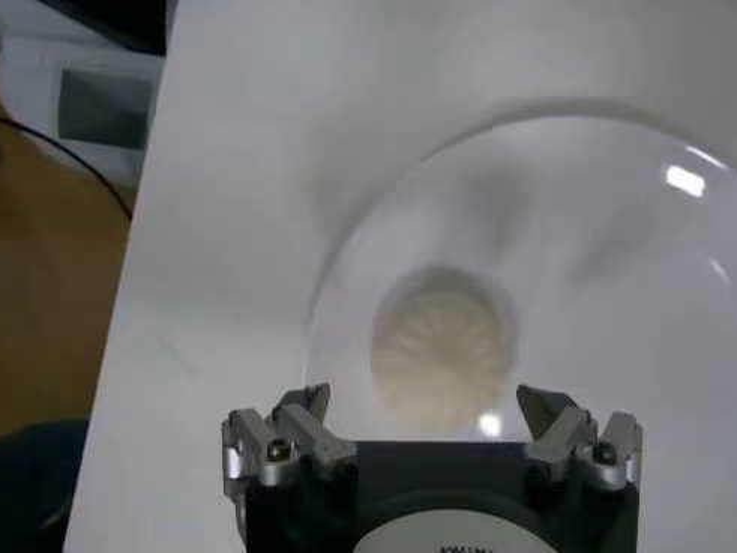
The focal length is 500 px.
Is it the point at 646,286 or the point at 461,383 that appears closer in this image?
the point at 461,383

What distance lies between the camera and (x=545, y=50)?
12.36 inches

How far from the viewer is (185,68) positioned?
0.344 m

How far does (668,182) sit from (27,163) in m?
1.414

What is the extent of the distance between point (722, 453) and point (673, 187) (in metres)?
0.163

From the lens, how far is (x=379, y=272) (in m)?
0.303

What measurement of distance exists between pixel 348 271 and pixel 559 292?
13.0cm

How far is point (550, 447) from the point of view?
0.509ft

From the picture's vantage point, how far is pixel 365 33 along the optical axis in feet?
1.081

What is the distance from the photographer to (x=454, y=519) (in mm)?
127

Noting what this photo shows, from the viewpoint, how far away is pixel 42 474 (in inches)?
38.81

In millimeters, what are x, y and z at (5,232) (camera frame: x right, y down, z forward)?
(-876, -106, 1258)

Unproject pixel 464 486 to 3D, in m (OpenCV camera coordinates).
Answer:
(0.028, 0.062, 0.144)

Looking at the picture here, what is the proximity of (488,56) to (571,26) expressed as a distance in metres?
0.056

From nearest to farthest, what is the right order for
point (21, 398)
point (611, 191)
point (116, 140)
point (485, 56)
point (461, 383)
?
point (461, 383)
point (611, 191)
point (485, 56)
point (116, 140)
point (21, 398)

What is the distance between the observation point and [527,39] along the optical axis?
1.036ft

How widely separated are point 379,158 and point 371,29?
87mm

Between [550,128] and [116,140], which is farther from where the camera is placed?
[116,140]

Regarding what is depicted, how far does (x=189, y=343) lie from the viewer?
33.3cm

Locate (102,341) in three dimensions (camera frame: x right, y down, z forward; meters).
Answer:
(-0.626, 0.155, 1.213)

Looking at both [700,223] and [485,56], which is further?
[485,56]

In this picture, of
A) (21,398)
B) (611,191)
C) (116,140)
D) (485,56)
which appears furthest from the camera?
(21,398)

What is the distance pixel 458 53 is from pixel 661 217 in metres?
0.164
